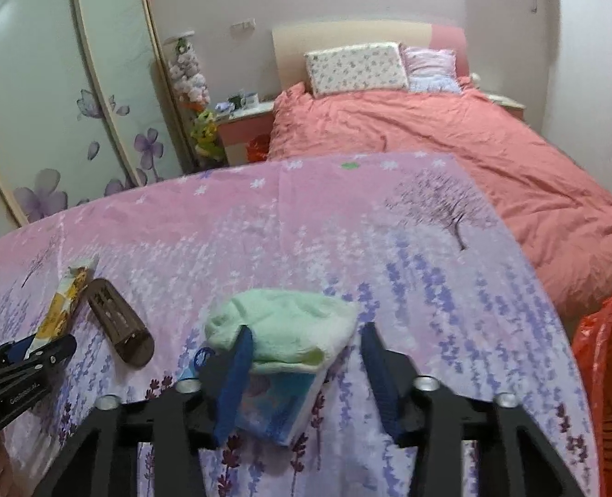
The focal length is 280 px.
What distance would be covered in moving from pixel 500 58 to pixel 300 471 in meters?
2.907

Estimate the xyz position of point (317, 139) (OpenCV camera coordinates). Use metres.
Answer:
(0.048, -0.447, 1.109)

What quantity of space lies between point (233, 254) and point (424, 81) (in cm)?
203.1

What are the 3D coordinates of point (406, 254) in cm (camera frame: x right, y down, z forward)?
(7.9, 0.4, 21.4)

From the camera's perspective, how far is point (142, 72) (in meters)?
1.465

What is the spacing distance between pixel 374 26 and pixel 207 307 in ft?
7.272

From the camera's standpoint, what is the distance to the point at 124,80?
127.6cm

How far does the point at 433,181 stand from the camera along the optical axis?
28.9 cm

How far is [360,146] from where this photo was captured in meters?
1.013

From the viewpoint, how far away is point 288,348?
0.125 meters

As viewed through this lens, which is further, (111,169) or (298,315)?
(111,169)

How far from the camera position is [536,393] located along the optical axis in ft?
0.365

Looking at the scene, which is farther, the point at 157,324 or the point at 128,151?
the point at 128,151

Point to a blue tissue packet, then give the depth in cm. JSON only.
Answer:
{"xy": [277, 407], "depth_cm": 12.0}

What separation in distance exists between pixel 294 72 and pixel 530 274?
6.777 ft

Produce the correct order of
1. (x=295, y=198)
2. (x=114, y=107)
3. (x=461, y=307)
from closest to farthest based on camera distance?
1. (x=461, y=307)
2. (x=295, y=198)
3. (x=114, y=107)

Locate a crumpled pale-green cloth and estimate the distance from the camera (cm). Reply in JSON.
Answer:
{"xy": [282, 325], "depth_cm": 13.5}

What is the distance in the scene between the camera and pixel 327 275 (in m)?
0.208

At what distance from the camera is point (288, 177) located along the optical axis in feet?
1.079
